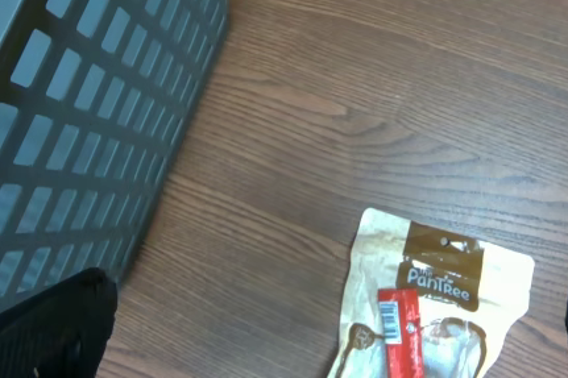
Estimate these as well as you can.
If a marble started at the tan snack pouch and rolled straight toward the left edge of the photo, would it cross the photo's centre line?
Answer: Yes.
Pushing the tan snack pouch from its right side in the image, would it travel toward the middle or the edge of the photo?
Answer: The middle.
